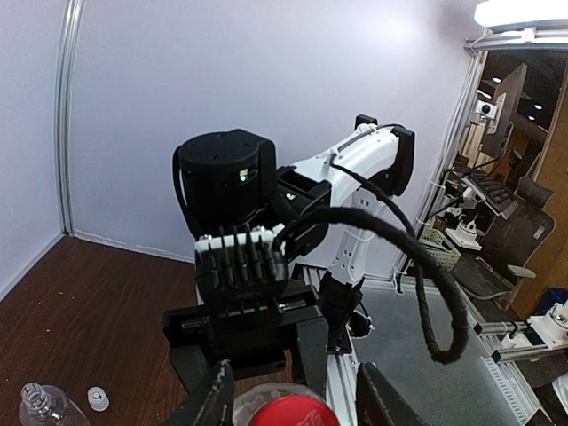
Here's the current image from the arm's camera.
Q1. Would the lens need a shorter focus distance for the red cap @ [295, 410] than for the white cap @ [99, 403]?
A: no
B: yes
A1. B: yes

Q2. For someone standing behind the camera and facing the same way, is the bottle @ [59, 408] to their left or right of the red cap @ [295, 410]?
A: left
B: right
A2. A: left

Q3. Would an on-camera flash light the bottle @ [59, 408] more strongly than the red cap @ [295, 410]?
A: no
B: yes
A3. A: no

Q4. If we want the white cap @ [99, 403] and the red cap @ [295, 410] less likely to touch, which way should the red cap @ [295, 410] be nudged sideways in the picture, left or right?
A: right
B: left
A4. A: right

Q5. First claim: the white cap @ [99, 403] is nearer the camera than the bottle @ [59, 408]. Second claim: the bottle @ [59, 408] is nearer the camera than the white cap @ [99, 403]. Which is true, the first claim or the second claim?
A: the second claim
B: the first claim
A5. A: the second claim

